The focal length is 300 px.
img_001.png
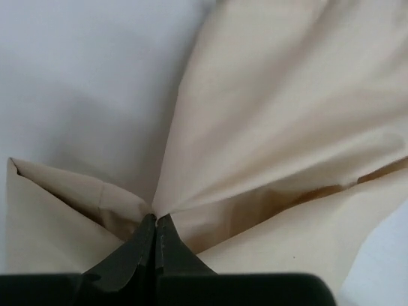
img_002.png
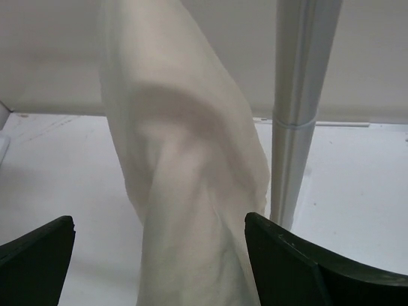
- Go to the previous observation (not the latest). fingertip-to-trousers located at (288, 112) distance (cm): 11
